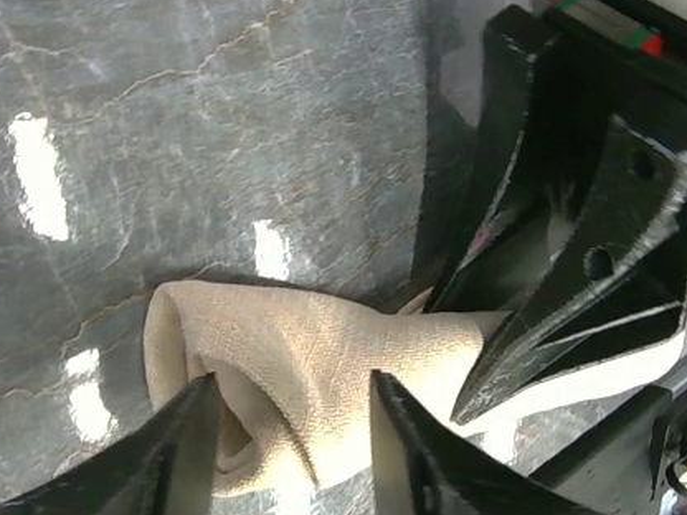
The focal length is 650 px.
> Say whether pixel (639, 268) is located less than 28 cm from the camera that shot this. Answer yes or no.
Yes
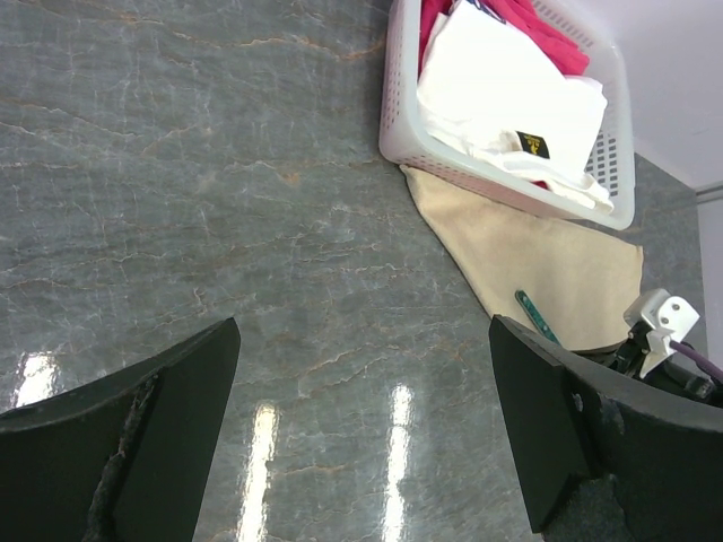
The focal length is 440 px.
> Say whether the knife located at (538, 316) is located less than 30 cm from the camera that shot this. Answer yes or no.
No
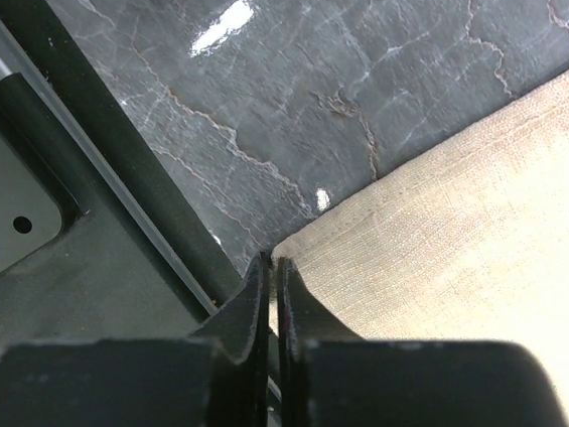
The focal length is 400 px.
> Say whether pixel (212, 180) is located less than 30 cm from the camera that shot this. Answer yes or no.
Yes
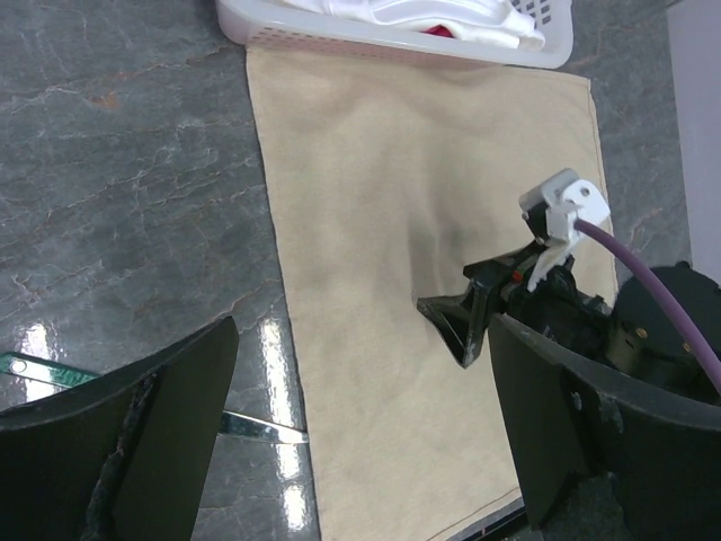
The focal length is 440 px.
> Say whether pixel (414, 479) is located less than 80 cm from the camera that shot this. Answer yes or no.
Yes
